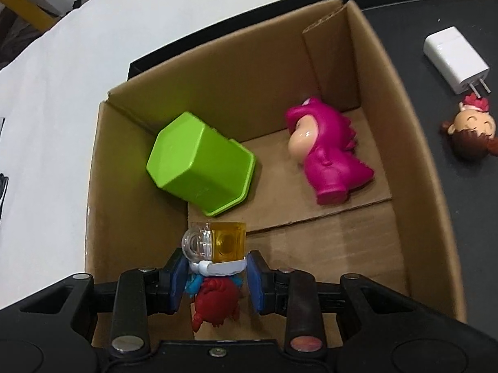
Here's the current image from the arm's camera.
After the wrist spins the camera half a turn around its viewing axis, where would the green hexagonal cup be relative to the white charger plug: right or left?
right
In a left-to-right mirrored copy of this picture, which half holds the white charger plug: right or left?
left
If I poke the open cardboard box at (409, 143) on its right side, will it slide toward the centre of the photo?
yes
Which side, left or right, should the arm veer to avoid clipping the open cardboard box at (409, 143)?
left
